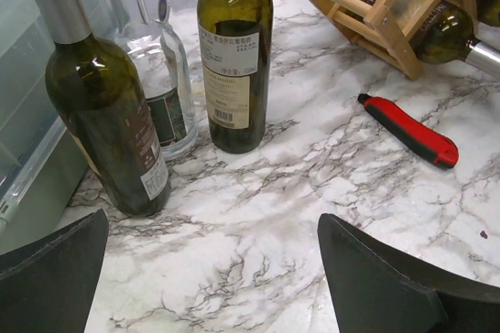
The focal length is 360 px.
What is the distance that the fingertips are from the red utility knife at (x=429, y=145)? A rough figure will do. -> About 40 cm
How far forward until the jaws are level with the wine bottle at (x=93, y=89)? A rough figure will do. -> About 14 cm
Tell me whether the wine rack at (x=381, y=35) is left or right of the end effector. -> Right
How far forward of the tool tip is the wine rack at (x=381, y=35), along the tool axis? A rough figure will do. -> About 28 cm
Relative to the gripper, how far over to the left or right is the wine bottle at (x=93, y=89)? A rough figure will do. -> 10 cm left
